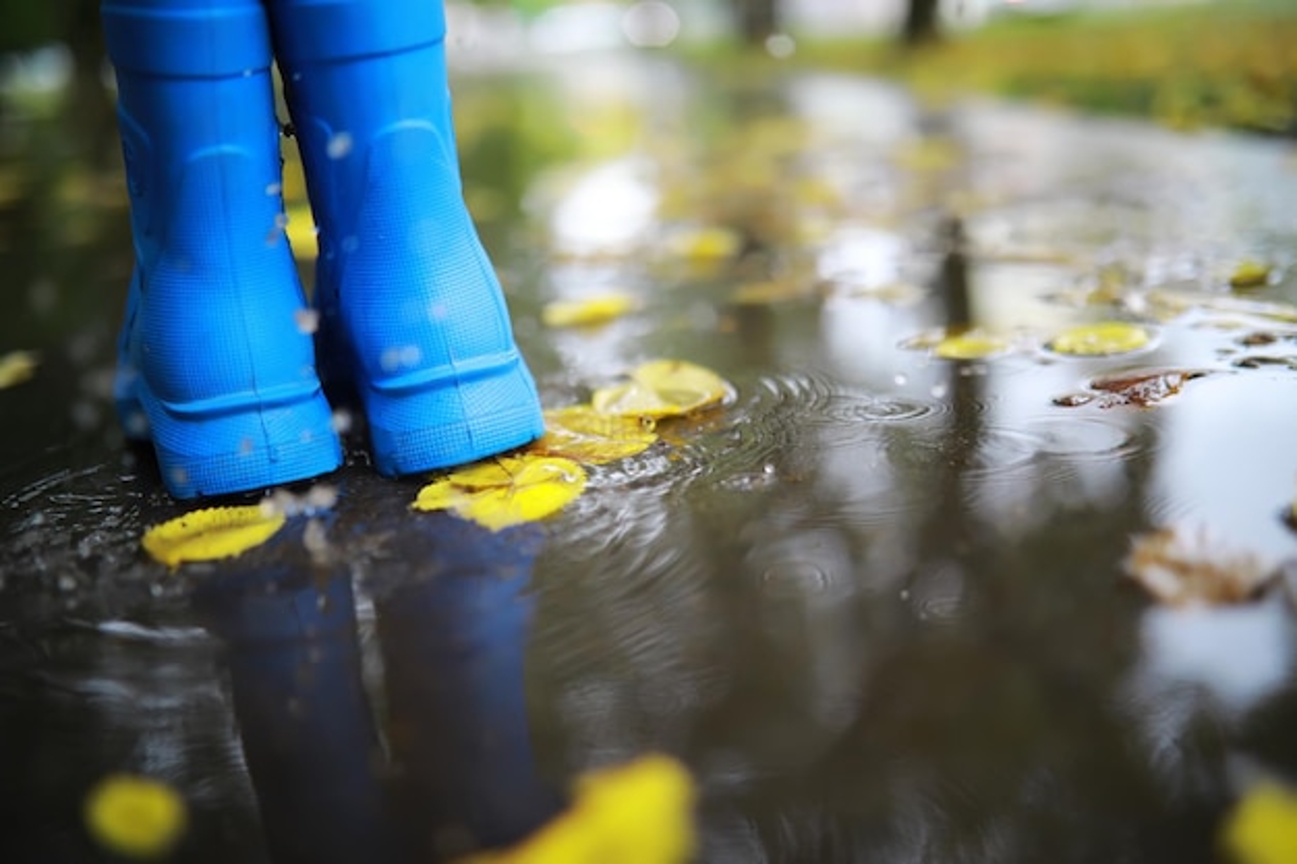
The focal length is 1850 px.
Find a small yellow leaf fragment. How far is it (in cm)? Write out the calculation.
Position in the image: (506, 490)
Edge pixels: (413, 504), (585, 479)
Size in the image = √((585 - 413)² + (504 - 479)²) = 174 px
Actual size ≈ 6.0 cm
Distance from the camera = focal length · actual size / size in the image = 1850 · 6.0 / 174 = 63.8 cm
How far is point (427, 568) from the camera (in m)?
0.587
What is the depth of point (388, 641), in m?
0.548
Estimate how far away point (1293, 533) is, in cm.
56.3
